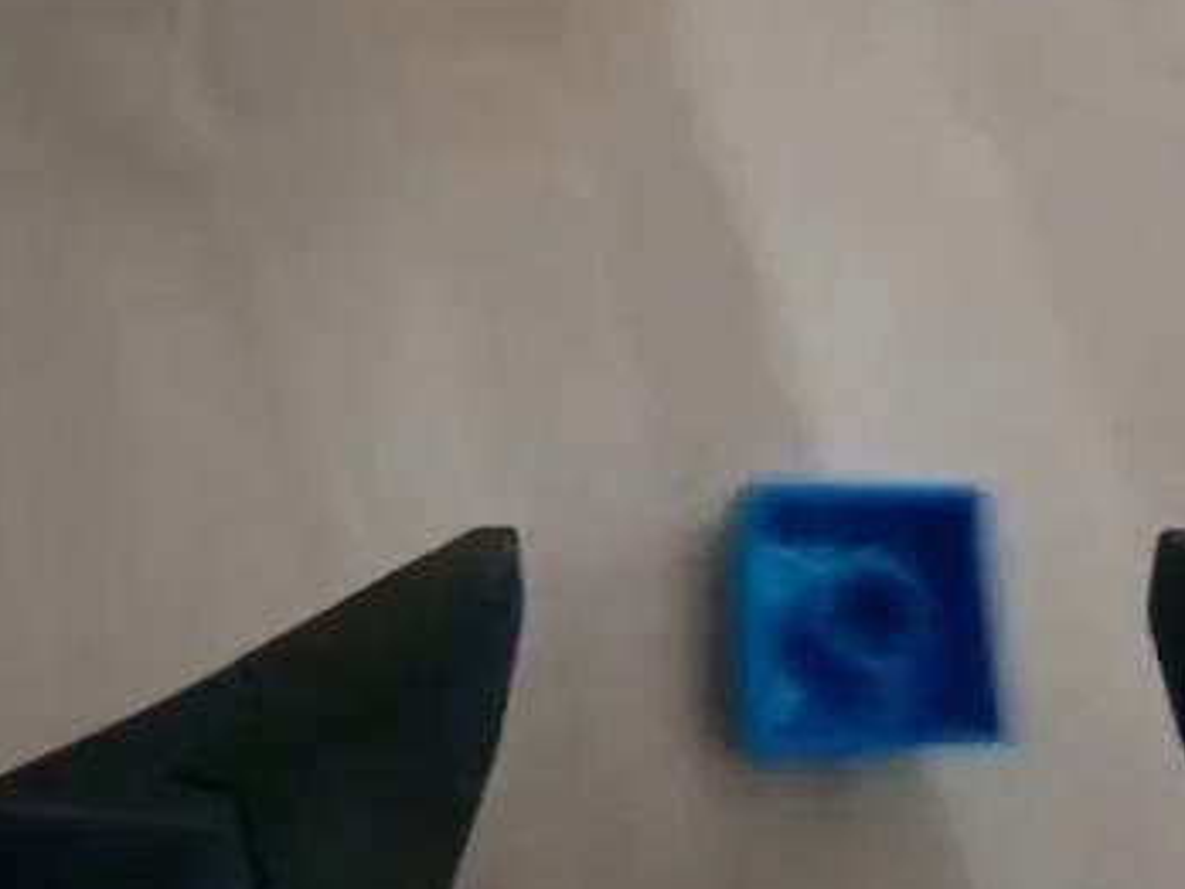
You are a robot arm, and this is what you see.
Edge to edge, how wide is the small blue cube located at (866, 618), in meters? 0.04 m.
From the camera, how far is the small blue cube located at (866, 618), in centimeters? 14 cm.
